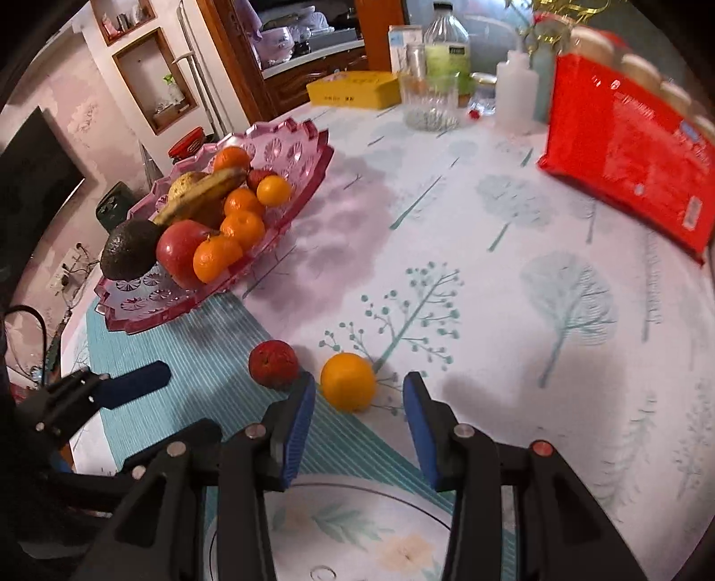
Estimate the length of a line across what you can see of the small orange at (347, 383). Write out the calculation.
Actual size ~ 3.4 cm
Opposite edges: (344, 412), (352, 353)
Size in pixels = sqrt((352 - 344)**2 + (412 - 353)**2) = 60 px
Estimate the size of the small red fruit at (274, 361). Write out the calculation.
Actual size ~ 3.2 cm
Opposite edges: (274, 339), (274, 389)
Size in pixels = 389 - 339 = 50 px
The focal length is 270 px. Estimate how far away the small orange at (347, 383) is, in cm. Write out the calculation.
Distance = focal length * actual size / size in pixels = 270 * 3.4 / 60 = 15.3 cm
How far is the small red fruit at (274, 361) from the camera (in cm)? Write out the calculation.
Distance = focal length * actual size / size in pixels = 270 * 3.2 / 50 = 17.3 cm
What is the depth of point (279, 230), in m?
0.151
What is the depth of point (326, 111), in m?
0.406
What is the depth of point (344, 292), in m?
0.207
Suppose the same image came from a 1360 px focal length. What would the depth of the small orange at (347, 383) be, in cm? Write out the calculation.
Distance = focal length * actual size / size in pixels = 1360 * 3.4 / 60 = 77.1 cm
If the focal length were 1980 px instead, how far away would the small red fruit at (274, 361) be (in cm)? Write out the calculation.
Distance = focal length * actual size / size in pixels = 1980 * 3.2 / 50 = 126.7 cm
